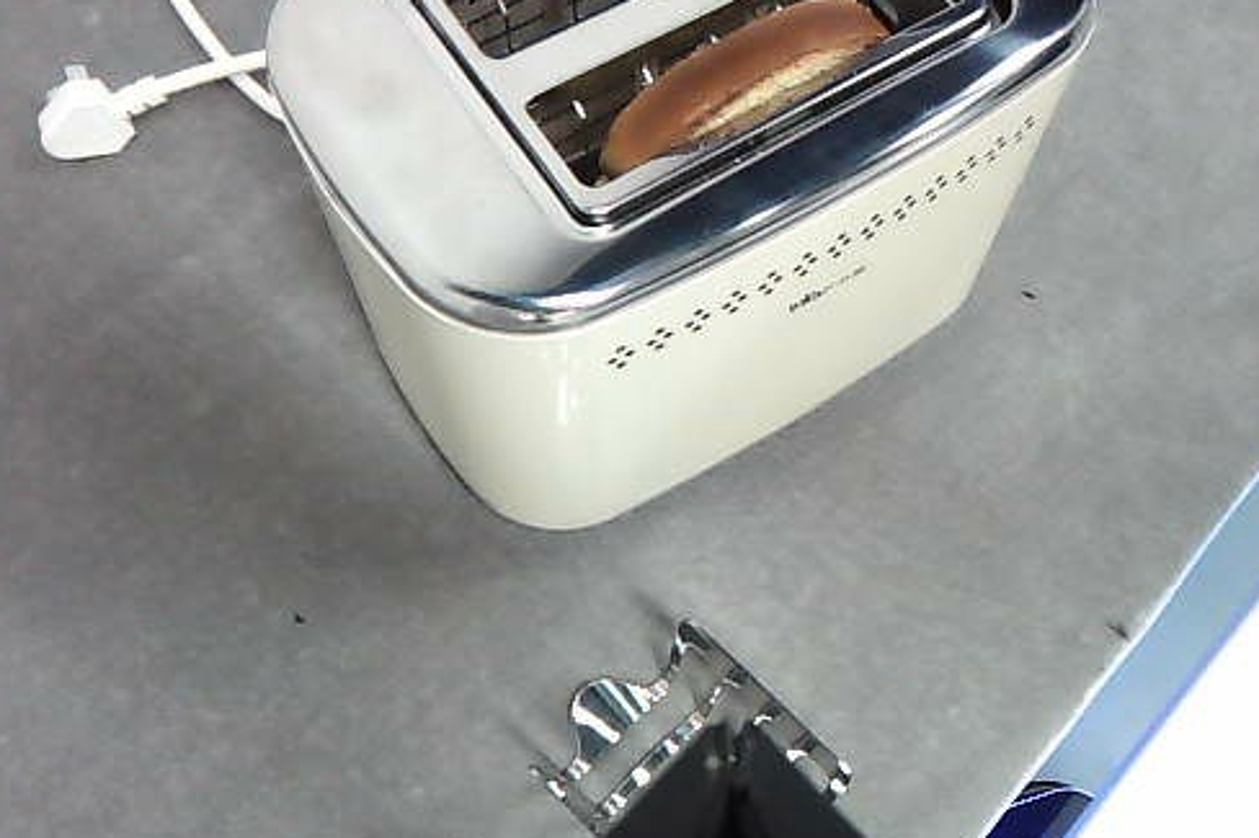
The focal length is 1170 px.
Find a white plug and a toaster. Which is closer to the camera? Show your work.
White plug: pixel (83, 122), depth ≈ 51.7 cm
Toaster: pixel (594, 336), depth ≈ 32.6 cm
Compare the depths: 32.6 < 51.7
Answer: toaster
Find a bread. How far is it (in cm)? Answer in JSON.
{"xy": [795, 47], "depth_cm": 34.9}
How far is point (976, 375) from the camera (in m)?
0.526
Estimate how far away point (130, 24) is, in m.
0.560
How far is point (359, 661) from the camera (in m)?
0.457
